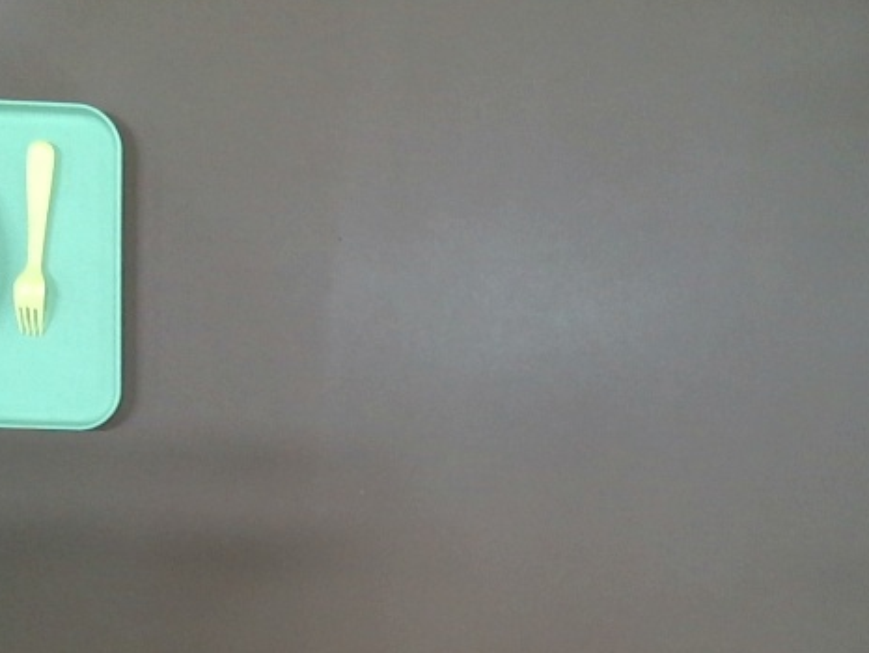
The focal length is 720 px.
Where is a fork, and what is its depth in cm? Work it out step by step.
Location: (41, 155)
Edge pixels: (26, 335), (39, 141)
Apparent size = √((39 − 26)² + (335 − 141)²) = 194 px
Actual size ≈ 15.8 cm
Distance = focal length × actual size ÷ apparent size = 720 × 15.8 ÷ 194 = 58.6 cm
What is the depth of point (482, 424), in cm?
62.2
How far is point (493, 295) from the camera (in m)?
0.61
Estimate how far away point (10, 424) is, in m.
0.60
